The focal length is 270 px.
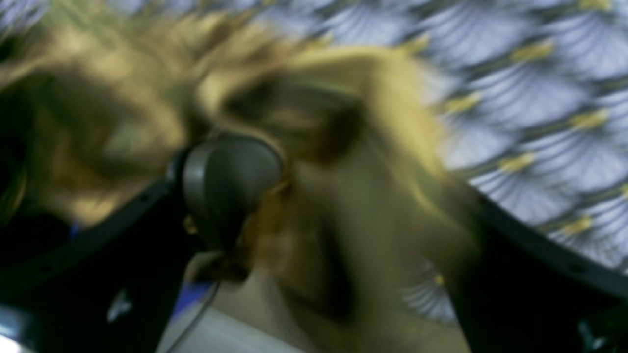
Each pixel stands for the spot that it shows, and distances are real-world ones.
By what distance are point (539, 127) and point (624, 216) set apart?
44 mm

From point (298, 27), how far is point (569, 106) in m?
0.105

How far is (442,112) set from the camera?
0.105 m

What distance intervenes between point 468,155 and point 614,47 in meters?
0.052

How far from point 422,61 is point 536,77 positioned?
38mm

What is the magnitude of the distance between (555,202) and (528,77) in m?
0.048

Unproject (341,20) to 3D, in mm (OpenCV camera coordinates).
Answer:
(11, -63, 108)

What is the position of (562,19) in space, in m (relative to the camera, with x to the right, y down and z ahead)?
(0.080, -0.051, 0.085)

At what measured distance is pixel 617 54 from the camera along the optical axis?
8.3cm

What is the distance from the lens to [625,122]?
0.283 feet

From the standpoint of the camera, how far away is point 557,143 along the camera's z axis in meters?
0.094

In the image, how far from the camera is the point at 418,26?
0.100 meters

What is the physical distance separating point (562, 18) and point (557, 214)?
68mm

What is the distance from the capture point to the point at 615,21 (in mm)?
80

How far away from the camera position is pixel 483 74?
0.317 feet

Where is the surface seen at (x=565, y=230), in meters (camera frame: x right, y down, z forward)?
(0.095, 0.020, 0.101)

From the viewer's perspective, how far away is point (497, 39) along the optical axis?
92 mm

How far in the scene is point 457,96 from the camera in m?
0.101
